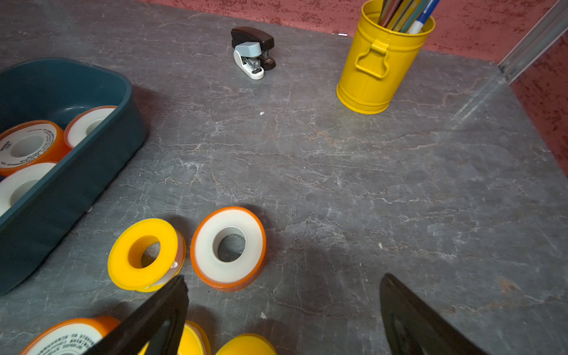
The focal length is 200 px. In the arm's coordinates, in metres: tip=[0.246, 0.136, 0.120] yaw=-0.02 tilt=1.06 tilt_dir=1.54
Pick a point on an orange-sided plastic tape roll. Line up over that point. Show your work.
Orange-sided plastic tape roll: pixel (227, 276)
Where the gripper would land: (278, 303)
Error right in the image ~ -0.044 m
Error up in the image ~ 0.016 m
Image right, in the arm's axes = (cos(yaw), sin(yaw)) = (cos(-0.02), sin(-0.02)) = (1.000, -0.020)
Image up, in the arm's axes = (-sin(yaw), cos(yaw)) = (0.020, 1.000)
Move = error right * image right + error up * image up = -0.044 * (1.000, -0.020) + 0.016 * (0.020, 1.000) = (-0.044, 0.017) m
Target = tip + move = (0.246, 0.136) + (-0.044, 0.017) = (0.202, 0.153) m
Length of the move = sqrt((-0.044)**2 + 0.017**2) = 0.047 m
Lined up before moving (within 0.02 m)? 0.047 >= 0.02, so no
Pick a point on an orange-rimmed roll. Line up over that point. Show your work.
Orange-rimmed roll: pixel (72, 337)
Where the gripper would land: (278, 303)
Error right in the image ~ -0.154 m
Error up in the image ~ -0.024 m
Image right, in the arm's axes = (cos(yaw), sin(yaw)) = (cos(-0.02), sin(-0.02)) = (1.000, -0.020)
Image up, in the arm's axes = (-sin(yaw), cos(yaw)) = (0.020, 1.000)
Move = error right * image right + error up * image up = -0.154 * (1.000, -0.020) + (-0.024) * (0.020, 1.000) = (-0.154, -0.021) m
Target = tip + move = (0.246, 0.136) + (-0.154, -0.021) = (0.092, 0.115) m
Length of the move = sqrt((-0.154)**2 + (-0.021)**2) = 0.155 m
Lined up before moving (within 0.02 m)? 0.155 >= 0.02, so no
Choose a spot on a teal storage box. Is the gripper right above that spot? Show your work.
Teal storage box: pixel (50, 89)
Where the gripper would land: (278, 303)
Error right in the image ~ -0.306 m
Error up in the image ~ 0.219 m
Image right, in the arm's axes = (cos(yaw), sin(yaw)) = (cos(-0.02), sin(-0.02)) = (1.000, -0.020)
Image up, in the arm's axes = (-sin(yaw), cos(yaw)) = (0.020, 1.000)
Move = error right * image right + error up * image up = -0.306 * (1.000, -0.020) + 0.219 * (0.020, 1.000) = (-0.302, 0.225) m
Target = tip + move = (0.246, 0.136) + (-0.302, 0.225) = (-0.056, 0.361) m
Length of the move = sqrt((-0.302)**2 + 0.225**2) = 0.377 m
Lined up (within 0.02 m)? 0.377 >= 0.02, so no
